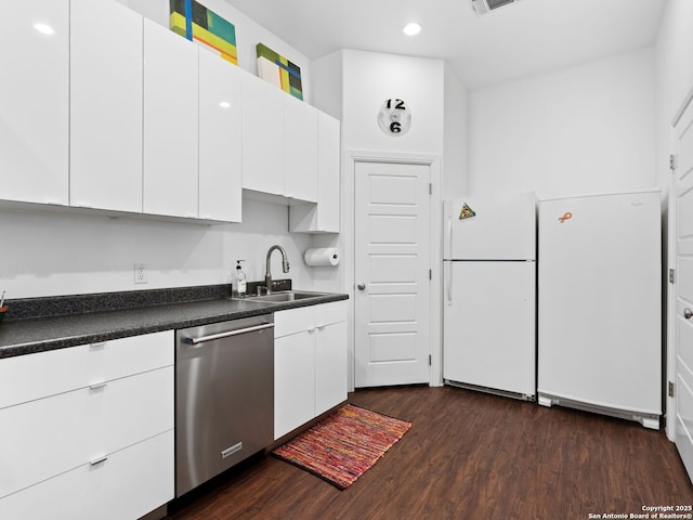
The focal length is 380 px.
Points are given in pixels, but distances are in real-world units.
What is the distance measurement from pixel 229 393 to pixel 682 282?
2.67 meters

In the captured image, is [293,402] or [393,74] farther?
[393,74]

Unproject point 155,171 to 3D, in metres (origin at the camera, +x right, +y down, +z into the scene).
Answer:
(-0.98, -0.45, 1.93)

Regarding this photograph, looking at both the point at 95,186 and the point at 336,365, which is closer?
the point at 95,186

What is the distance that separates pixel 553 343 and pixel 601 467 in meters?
1.01

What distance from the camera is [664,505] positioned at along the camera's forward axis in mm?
1819

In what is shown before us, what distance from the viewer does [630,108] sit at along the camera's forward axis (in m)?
3.44

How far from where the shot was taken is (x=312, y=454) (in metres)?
2.27

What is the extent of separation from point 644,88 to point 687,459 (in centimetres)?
305

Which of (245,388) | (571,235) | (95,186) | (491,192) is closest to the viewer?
(95,186)

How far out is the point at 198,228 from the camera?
2.50m

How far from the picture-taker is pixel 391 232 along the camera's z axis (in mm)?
3449

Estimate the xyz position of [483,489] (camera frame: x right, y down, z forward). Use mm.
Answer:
(711, 1189, 1957)

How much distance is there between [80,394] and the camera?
140 centimetres

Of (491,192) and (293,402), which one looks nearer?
(293,402)

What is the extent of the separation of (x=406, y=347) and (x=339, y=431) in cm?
114

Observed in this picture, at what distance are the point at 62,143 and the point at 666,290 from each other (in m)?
3.79

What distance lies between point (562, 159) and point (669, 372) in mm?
2151

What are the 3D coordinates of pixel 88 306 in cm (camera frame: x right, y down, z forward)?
(-132, 24, 193)

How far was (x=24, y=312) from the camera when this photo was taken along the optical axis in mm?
1715

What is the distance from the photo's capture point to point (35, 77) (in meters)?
1.50

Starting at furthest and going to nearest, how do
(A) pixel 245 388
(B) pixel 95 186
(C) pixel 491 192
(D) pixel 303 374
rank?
(C) pixel 491 192 > (D) pixel 303 374 > (A) pixel 245 388 > (B) pixel 95 186

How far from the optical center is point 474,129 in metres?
4.29
